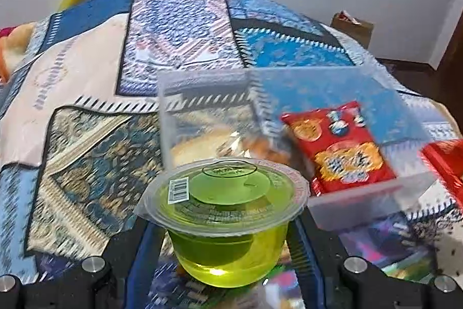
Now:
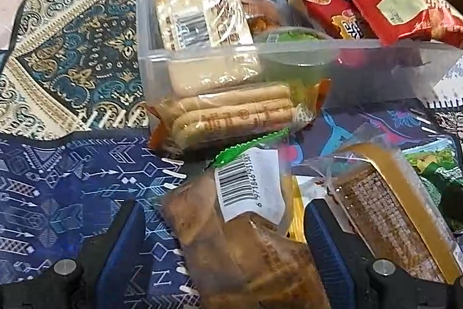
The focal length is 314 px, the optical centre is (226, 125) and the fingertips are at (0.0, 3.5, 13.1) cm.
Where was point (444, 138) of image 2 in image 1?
[420, 250]
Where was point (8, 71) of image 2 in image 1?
[44, 190]
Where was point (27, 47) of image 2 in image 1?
[58, 166]
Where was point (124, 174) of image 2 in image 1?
[156, 296]
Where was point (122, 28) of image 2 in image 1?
[145, 158]
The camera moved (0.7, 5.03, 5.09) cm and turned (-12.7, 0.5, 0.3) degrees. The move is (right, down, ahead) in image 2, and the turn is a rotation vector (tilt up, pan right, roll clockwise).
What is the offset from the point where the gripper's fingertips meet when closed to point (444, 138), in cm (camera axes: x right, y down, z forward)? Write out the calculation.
In image 1: (420, 250)
Lens distortion: too large to triangulate
Depth: about 20.5 cm
Right of the camera: about 17.3 cm
Down from the camera: about 1.1 cm
Offset = (right, down, depth) - fingertips = (17.3, 1.1, 20.5) - (0.0, 3.5, 13.1) = (17.3, -2.4, 7.4) cm
Would closing now pinch that exact spot? no
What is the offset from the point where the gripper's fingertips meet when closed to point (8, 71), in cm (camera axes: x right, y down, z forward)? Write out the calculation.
In image 1: (44, 190)
Lens distortion: too large to triangulate
Depth: about 21.5 cm
Right of the camera: about -18.3 cm
Down from the camera: about -4.5 cm
Offset = (right, down, depth) - fingertips = (-18.3, -4.5, 21.5) - (0.0, 3.5, 13.1) = (-18.3, -8.0, 8.4) cm
Would closing now pinch that exact spot? no
